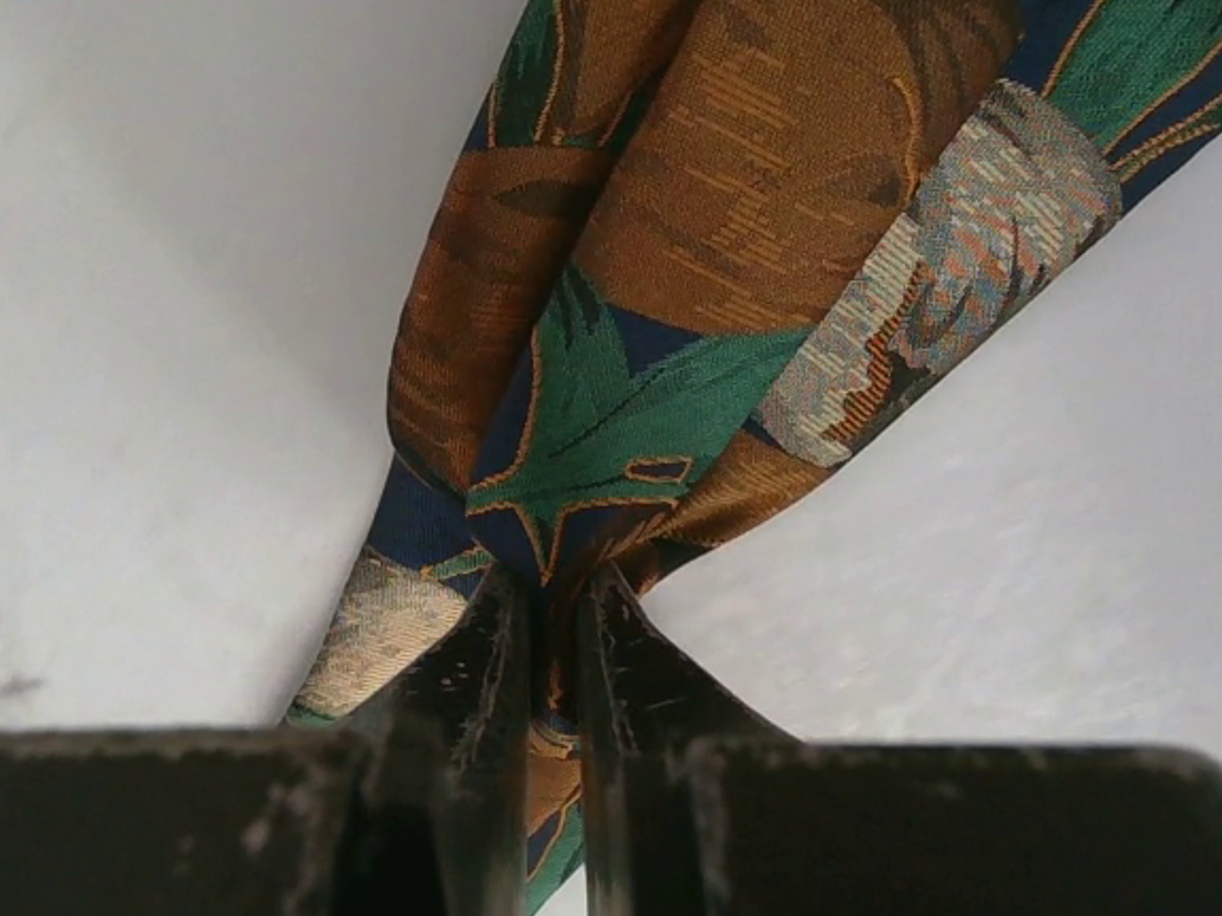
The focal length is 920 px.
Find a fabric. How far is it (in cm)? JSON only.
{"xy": [810, 149], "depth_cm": 10.1}
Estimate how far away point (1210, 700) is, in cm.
15.6
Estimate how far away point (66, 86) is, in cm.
11.8
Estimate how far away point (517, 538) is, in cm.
12.7
